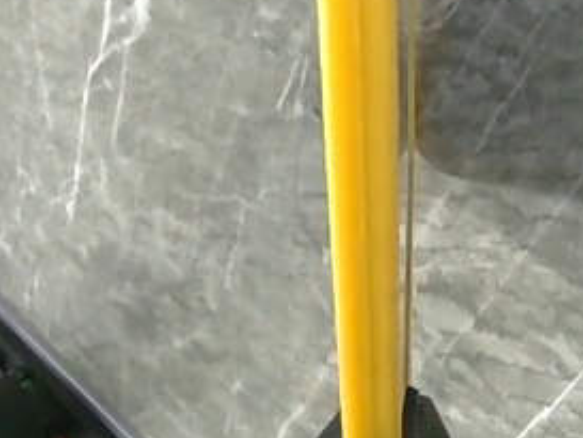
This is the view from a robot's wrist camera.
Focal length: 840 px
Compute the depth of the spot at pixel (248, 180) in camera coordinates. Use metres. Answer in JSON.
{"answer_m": 0.372}
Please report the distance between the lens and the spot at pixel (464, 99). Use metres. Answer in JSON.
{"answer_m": 0.268}
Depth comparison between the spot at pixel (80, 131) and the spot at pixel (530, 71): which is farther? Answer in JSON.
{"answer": "spot at pixel (80, 131)"}
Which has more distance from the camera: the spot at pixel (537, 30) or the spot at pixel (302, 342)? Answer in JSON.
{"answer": "spot at pixel (302, 342)"}
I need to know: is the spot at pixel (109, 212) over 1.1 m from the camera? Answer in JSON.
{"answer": false}
